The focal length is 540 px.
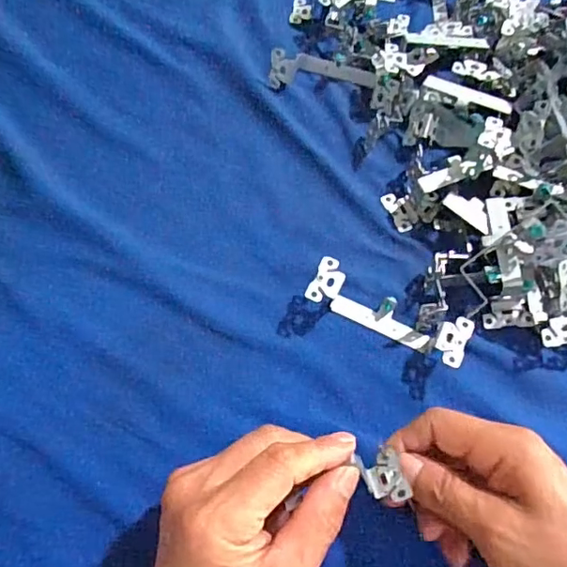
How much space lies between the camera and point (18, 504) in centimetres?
32.2

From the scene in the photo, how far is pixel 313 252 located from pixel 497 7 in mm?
266

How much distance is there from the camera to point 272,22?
1.564 feet

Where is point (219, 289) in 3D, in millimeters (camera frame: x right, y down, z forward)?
(-45, 4, 379)

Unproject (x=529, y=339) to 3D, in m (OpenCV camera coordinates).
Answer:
(0.166, 0.038, 0.362)

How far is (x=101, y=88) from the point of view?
448 mm

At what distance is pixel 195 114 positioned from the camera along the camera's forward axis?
17.24 inches

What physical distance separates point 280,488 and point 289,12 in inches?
16.28

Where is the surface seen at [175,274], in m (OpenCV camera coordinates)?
(-0.077, -0.006, 0.383)

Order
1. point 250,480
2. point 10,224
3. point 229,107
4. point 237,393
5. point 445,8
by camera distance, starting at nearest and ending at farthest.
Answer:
point 250,480 → point 237,393 → point 10,224 → point 229,107 → point 445,8

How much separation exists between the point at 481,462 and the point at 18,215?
352 mm

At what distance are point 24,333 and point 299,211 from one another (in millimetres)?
210

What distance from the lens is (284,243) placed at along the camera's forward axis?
1.289 ft

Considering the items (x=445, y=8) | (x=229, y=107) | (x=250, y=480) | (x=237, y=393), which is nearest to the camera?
(x=250, y=480)

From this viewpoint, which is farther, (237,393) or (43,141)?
(43,141)

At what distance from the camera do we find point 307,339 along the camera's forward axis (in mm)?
368

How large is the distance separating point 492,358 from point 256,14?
1.162 ft

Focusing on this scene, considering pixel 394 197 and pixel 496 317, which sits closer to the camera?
pixel 496 317

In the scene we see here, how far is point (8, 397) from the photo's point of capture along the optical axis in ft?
1.136

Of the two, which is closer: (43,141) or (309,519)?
(309,519)

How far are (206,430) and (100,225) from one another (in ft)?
0.558

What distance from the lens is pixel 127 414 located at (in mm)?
344

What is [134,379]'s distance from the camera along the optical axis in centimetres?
35.3
